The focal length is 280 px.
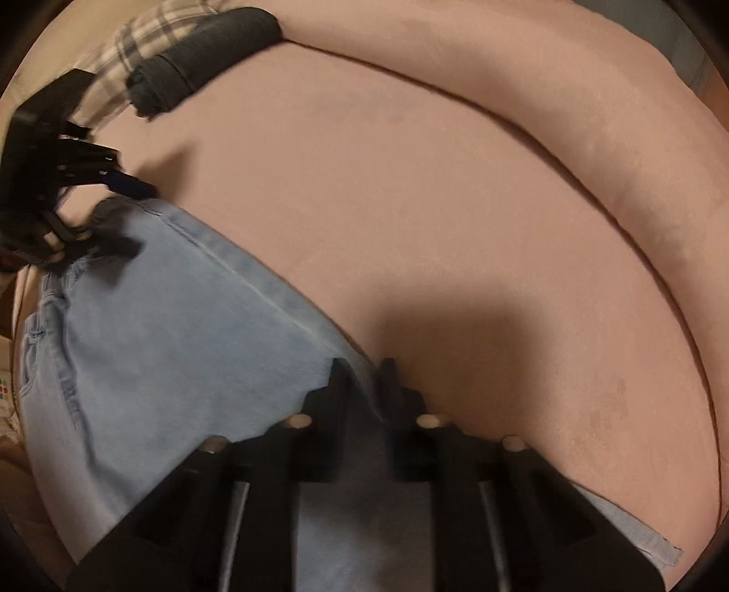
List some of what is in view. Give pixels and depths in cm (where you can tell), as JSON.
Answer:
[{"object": "plaid pillow", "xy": [137, 46]}, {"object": "pants", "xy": [160, 342], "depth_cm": 12.4}]

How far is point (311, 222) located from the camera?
5.47 inches

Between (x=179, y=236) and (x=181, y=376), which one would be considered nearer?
(x=181, y=376)

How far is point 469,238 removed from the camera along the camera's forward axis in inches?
5.00

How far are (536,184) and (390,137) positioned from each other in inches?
3.71

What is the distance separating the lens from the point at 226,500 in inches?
2.10

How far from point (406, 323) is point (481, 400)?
0.150 ft

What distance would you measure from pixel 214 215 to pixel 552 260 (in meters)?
0.19

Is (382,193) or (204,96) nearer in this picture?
(382,193)

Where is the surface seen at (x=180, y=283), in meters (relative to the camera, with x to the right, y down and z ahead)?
(-0.104, -0.008, 0.134)

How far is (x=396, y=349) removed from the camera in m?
0.11

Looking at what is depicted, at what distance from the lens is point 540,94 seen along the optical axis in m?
0.12

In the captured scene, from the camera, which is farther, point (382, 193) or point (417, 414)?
point (382, 193)

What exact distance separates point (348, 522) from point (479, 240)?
0.466 feet

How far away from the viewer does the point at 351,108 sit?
0.562 feet

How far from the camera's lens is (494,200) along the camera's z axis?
0.436 ft

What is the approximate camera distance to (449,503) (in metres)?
0.05

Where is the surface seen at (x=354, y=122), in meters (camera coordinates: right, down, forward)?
(-0.007, -0.120, 0.165)
